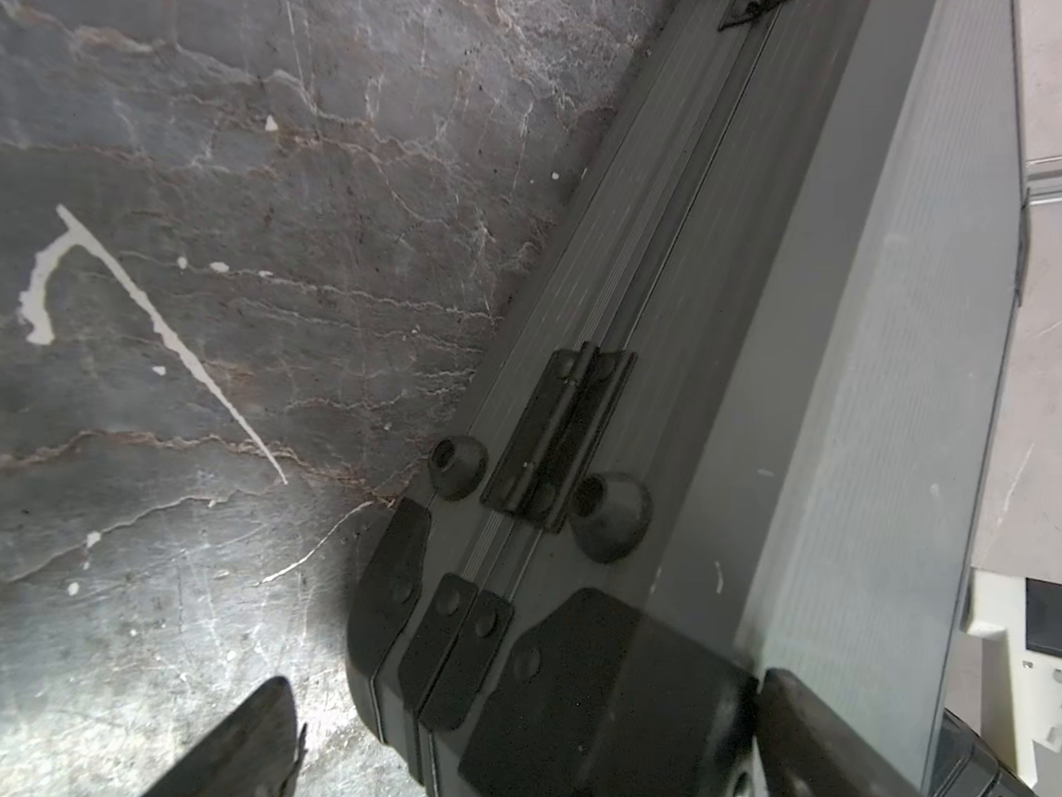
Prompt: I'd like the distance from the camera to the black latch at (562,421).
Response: It's roughly 12.3 cm from the lens.

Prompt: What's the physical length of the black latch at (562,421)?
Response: I make the black latch at (562,421) about 4.2 cm.

